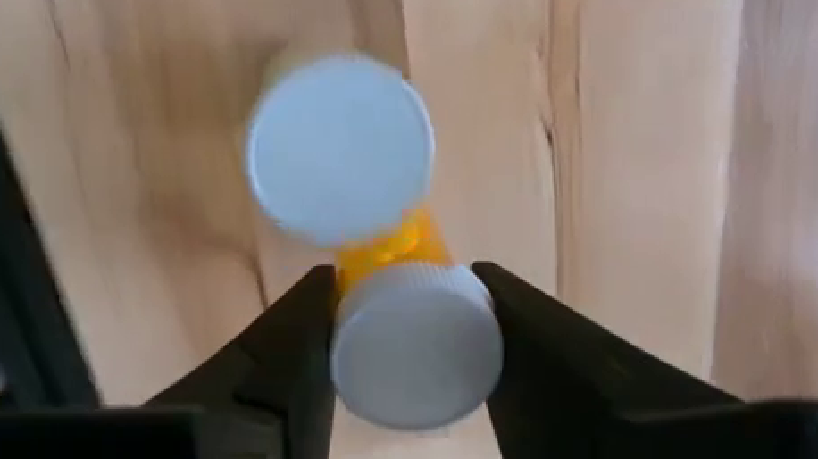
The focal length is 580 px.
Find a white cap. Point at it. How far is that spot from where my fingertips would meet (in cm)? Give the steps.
Where the fingertips would meet: at (411, 287), depth ≈ 10.9 cm
White cap: at (415, 347), depth ≈ 8.1 cm
Forward = object depth - fingertip depth = 8.1 - 10.9 = -2.8 cm
Right of the fingertips ≈ -0.2 cm
Down from the fingertips ≈ 0.4 cm
Distance = sqrt(forward^2 + right^2 + down^2) = sqrt((-2.8)^2 + (-0.2)^2 + 0.4^2) = 2.8 cm
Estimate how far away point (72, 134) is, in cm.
12.8
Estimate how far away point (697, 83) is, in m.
0.15
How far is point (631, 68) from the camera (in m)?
0.14
